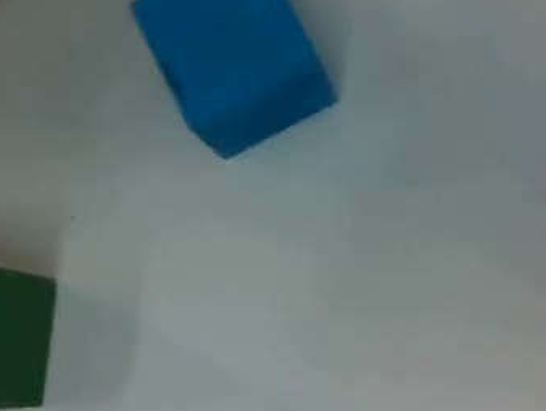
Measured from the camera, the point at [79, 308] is 0.373m away.
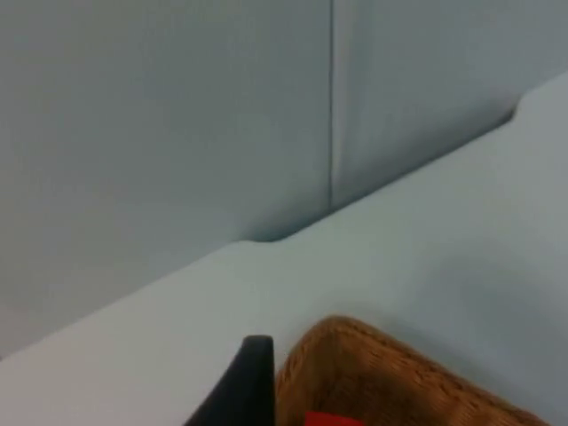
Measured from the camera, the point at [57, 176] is 0.418m away.
